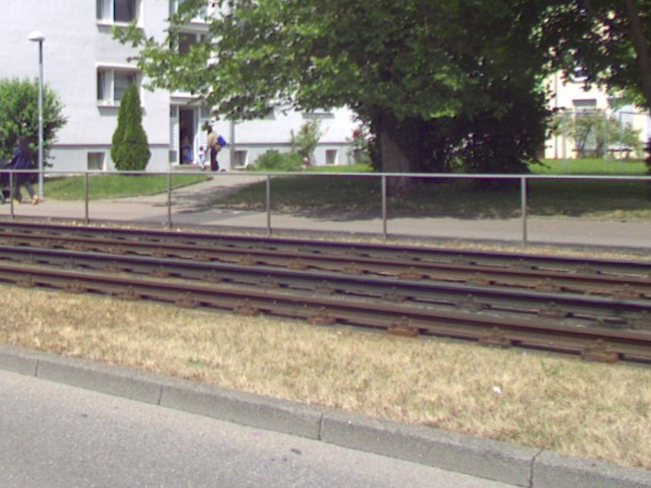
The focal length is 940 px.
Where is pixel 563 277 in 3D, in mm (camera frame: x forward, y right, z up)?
(10652, 2415, -305)

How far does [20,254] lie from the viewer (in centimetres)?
1252

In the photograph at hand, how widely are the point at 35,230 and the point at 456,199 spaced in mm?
8253

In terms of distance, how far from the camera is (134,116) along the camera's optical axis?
31.9 m

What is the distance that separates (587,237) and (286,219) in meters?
5.34

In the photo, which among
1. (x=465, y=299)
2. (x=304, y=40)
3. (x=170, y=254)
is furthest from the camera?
(x=304, y=40)

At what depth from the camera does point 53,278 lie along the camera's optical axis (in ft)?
33.2

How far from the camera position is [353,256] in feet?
43.7

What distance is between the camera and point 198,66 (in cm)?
1845

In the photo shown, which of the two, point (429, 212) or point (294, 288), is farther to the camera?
point (429, 212)

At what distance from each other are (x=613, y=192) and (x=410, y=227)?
7.04 metres

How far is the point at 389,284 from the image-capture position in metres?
9.92

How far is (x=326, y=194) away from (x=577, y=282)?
34.3ft

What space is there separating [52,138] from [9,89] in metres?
4.18

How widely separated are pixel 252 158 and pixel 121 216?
17214 mm

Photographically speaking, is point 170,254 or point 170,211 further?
point 170,211

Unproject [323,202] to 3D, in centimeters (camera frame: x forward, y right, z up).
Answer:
(1968, -7, 83)

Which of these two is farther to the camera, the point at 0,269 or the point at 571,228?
the point at 571,228

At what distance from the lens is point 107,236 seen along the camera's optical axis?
1544 centimetres

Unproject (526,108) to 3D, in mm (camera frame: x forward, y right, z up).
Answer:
(22197, 4394, 2981)

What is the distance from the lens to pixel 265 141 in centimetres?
3727

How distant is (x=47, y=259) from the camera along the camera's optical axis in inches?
483

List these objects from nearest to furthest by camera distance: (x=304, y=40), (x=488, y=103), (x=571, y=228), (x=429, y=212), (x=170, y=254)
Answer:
(x=170, y=254), (x=571, y=228), (x=304, y=40), (x=429, y=212), (x=488, y=103)
